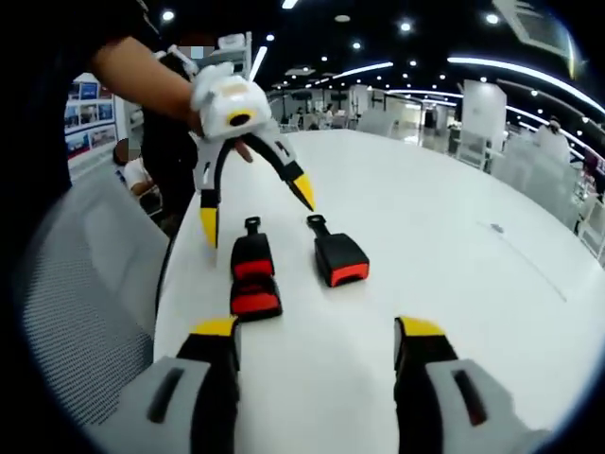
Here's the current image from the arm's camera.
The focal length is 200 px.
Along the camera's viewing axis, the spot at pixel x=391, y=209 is 36 centimetres out.
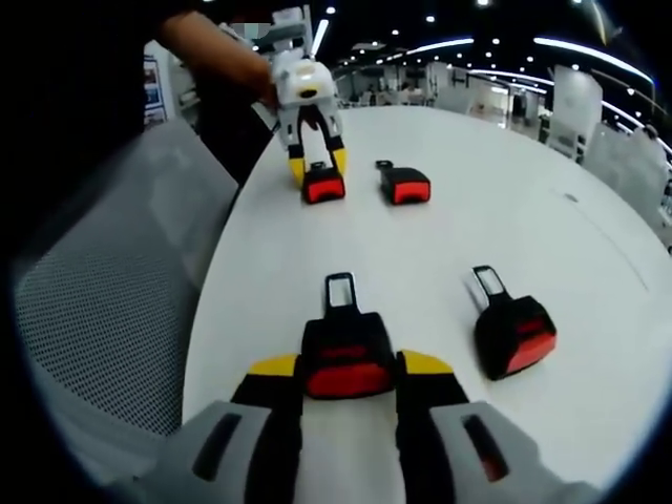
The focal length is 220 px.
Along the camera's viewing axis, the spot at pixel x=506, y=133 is 68 centimetres out.
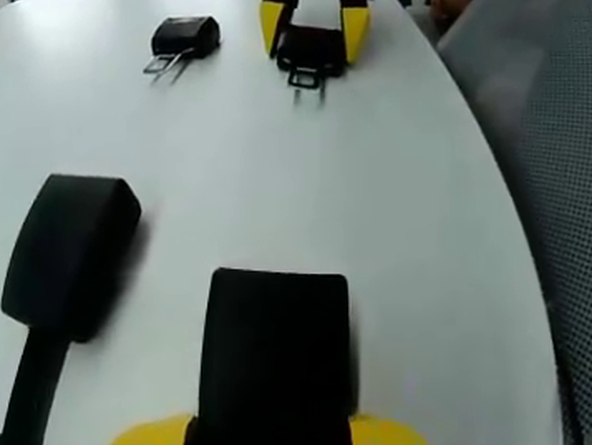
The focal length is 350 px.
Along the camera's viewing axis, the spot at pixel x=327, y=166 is 20 centimetres out.
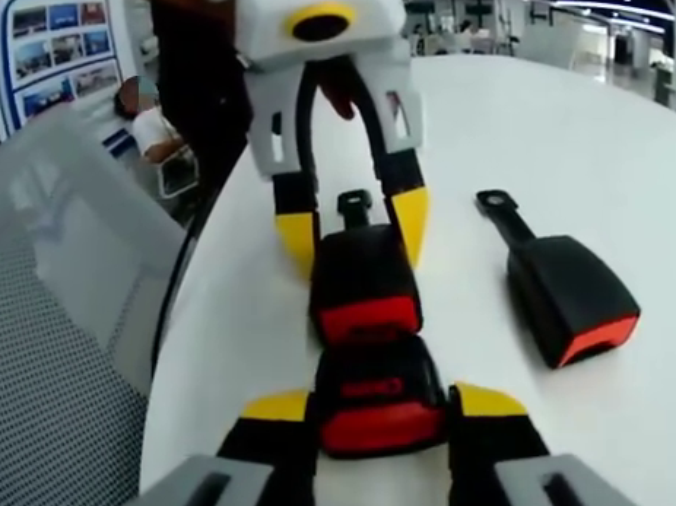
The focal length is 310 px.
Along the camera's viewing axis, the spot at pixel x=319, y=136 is 42 centimetres out.
